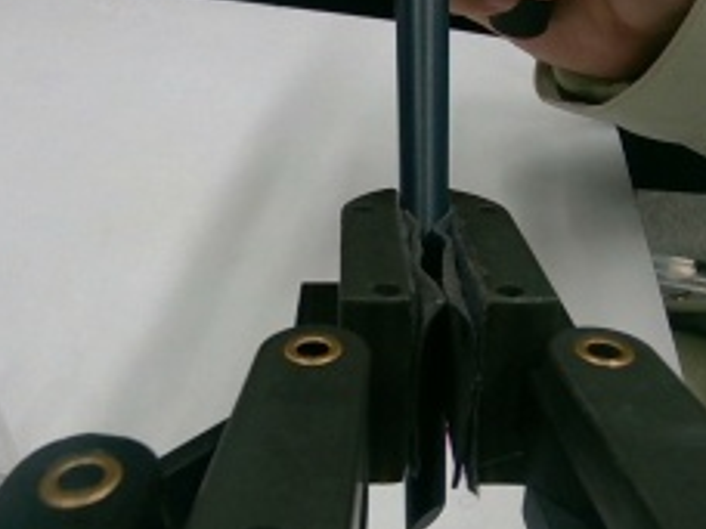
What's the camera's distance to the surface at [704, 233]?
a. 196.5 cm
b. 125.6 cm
b. 125.6 cm
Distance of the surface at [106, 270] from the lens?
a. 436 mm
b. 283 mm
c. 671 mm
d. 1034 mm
b. 283 mm
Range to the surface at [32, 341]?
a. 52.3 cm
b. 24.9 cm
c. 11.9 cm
b. 24.9 cm
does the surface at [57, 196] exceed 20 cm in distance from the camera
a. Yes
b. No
a. Yes
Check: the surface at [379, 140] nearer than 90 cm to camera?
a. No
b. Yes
b. Yes
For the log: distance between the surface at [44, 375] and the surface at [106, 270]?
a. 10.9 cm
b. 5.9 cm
b. 5.9 cm
